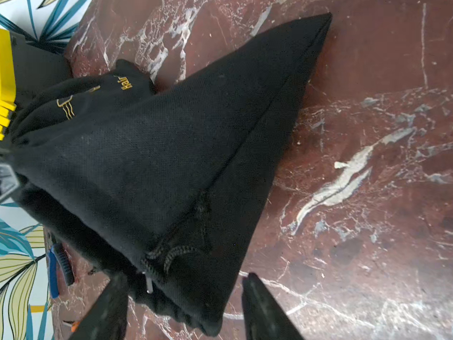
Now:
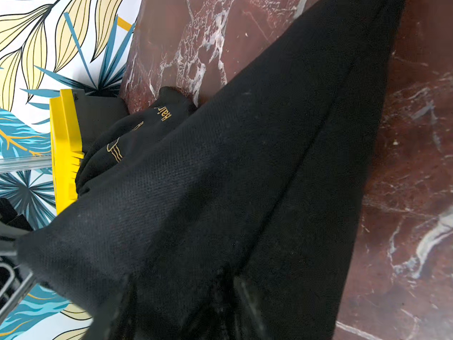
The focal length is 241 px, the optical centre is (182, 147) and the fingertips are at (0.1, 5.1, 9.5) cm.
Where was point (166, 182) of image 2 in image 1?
[159, 124]
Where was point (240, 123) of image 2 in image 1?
[215, 95]
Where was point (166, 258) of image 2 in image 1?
[149, 183]
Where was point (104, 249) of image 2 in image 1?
[100, 167]
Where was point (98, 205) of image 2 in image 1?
[100, 132]
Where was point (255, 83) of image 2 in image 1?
[227, 70]
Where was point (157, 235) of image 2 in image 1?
[144, 164]
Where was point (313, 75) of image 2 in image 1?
[263, 80]
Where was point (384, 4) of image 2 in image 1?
[311, 45]
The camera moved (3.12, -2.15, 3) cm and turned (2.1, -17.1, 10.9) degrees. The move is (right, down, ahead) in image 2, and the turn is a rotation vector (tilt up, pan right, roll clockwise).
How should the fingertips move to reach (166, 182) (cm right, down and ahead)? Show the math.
In image 1: (159, 124)
Lens distortion: small
Corrected for the turn = (159, 124) rotated by (-2.1, 17.1, -10.9) degrees = (228, 131)
Parallax in x = 228 − 166 = 62 px
Pixels from centre = 228 − 182 = 46 px
Depth = (focal length × move right − pixels from centre × move ahead) ÷ parallax = (241 × 3.12 − 46 × 3) ÷ 62 = (751.92 − 138) ÷ 62 = 613.92 ÷ 62 = 9.9 cm
Right of the camera = (x − centre x) × depth ÷ focal length = (166 − 182) × 9.9 ÷ 241 = -0.7 cm
Down from the camera = (y − centre y) × depth ÷ focal length = (182 − 147) × 9.9 ÷ 241 = 1.4 cm
From the fingertips = (right, down, depth) − fingertips = (-0.7, 1.4, 9.9) − (0.1, 5.1, 9.5) = (-0.8, -3.7, 0.4) cm
Between the fingers? no
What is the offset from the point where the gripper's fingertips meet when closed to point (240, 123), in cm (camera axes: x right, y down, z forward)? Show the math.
In image 1: (215, 95)
Lens distortion: small
Corrected for the turn = (215, 95) rotated by (-2.1, 17.1, -10.9) degrees = (282, 87)
Parallax in x = 282 − 240 = 42 px
Pixels from centre = 282 − 182 = 100 px
Depth = (focal length × move right − pixels from centre × move ahead) ÷ parallax = (241 × 3.12 − 100 × 3) ÷ 42 = (751.92 − 300) ÷ 42 = 451.92 ÷ 42 = 10.8 cm
Right of the camera = (x − centre x) × depth ÷ focal length = (240 − 182) × 10.8 ÷ 241 = 2.6 cm
Down from the camera = (y − centre y) × depth ÷ focal length = (123 − 147) × 10.8 ÷ 241 = -1.1 cm
From the fingertips = (right, down, depth) − fingertips = (2.6, -1.1, 10.8) − (0.1, 5.1, 9.5) = (2.5, -6.2, 1.3) cm
Between the fingers? no
